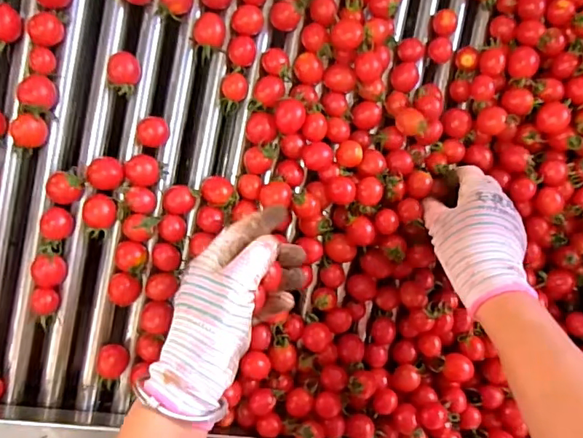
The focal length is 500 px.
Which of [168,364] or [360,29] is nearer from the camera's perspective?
[168,364]

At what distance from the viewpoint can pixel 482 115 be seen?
0.494 m

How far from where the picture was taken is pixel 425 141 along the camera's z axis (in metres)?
0.496

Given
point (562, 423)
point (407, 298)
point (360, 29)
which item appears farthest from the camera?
point (407, 298)

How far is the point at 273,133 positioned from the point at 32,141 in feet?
0.672

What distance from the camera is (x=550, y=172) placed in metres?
0.498

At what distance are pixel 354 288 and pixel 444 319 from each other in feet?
0.315

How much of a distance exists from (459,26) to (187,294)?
380 mm

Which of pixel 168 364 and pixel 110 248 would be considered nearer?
pixel 168 364

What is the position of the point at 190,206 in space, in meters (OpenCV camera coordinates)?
(-0.091, -0.011, 0.461)

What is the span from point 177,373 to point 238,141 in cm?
23.3

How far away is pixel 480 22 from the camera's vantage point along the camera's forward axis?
1.709ft

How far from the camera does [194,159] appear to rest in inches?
18.74

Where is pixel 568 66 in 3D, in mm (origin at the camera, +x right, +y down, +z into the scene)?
(276, -151, 495)

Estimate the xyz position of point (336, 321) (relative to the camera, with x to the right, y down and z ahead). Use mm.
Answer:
(45, 100, 492)

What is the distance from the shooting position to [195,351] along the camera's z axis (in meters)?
0.341

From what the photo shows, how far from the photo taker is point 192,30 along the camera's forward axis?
46.3cm

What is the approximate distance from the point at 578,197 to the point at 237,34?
376 millimetres

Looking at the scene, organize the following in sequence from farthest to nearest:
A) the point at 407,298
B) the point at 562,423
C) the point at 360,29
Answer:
the point at 407,298 > the point at 360,29 > the point at 562,423

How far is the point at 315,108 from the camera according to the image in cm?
46.3

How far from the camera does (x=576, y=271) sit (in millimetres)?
532

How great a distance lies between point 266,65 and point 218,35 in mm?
50

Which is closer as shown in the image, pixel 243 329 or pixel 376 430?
pixel 243 329
